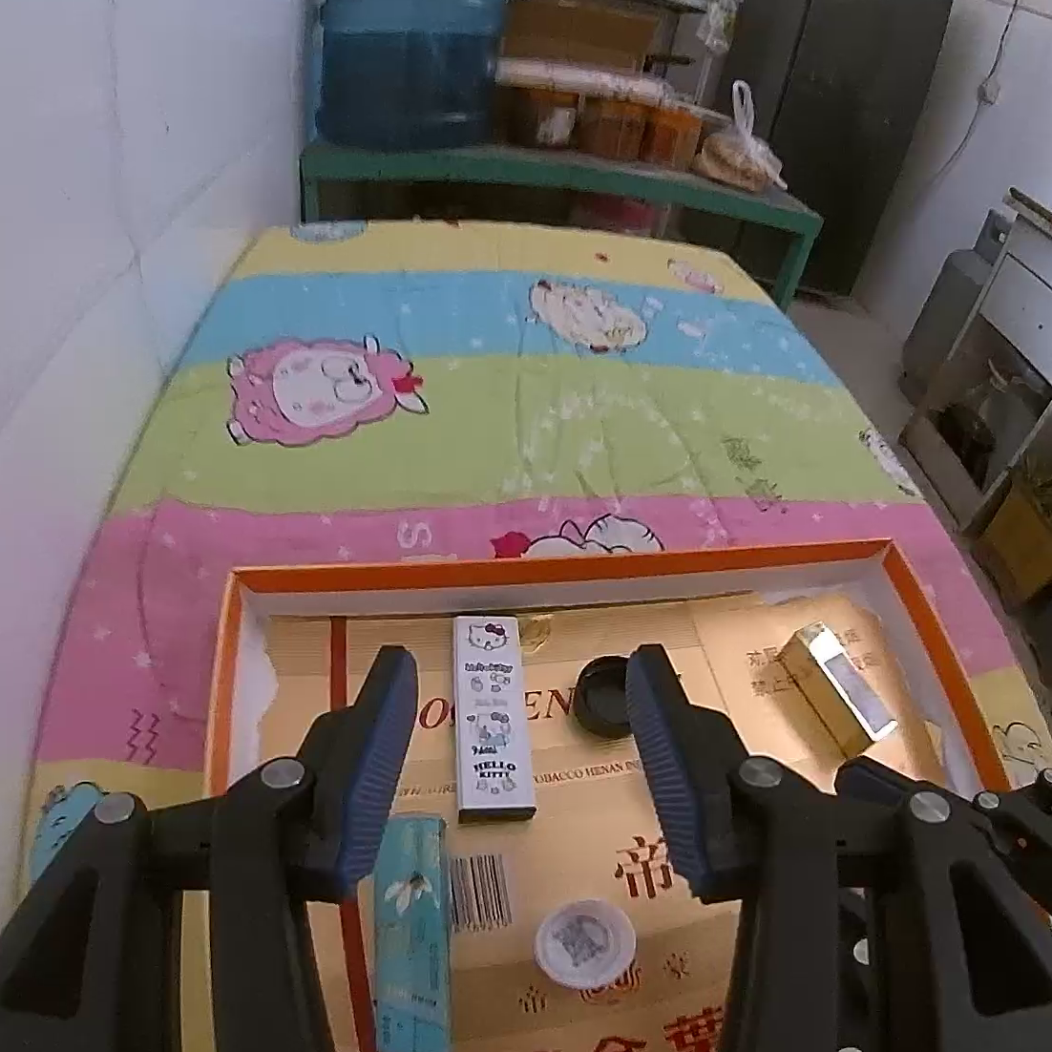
Question: will need to grip the Hello Kitty case, how wide is it
Answer: 2.3 centimeters wide.

Question: Estimate the distance from the camera to the Hello Kitty case.
Answer: It's roughly 20.7 centimeters from the lens.

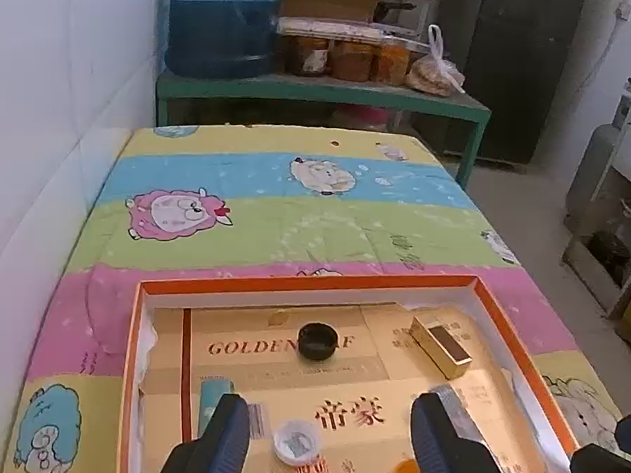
Question: will need to grip the white cap, how wide is it
Answer: 3.0 centimeters wide.

Question: Estimate the distance from the camera to the white cap.
Answer: It's roughly 26.2 centimeters from the lens.

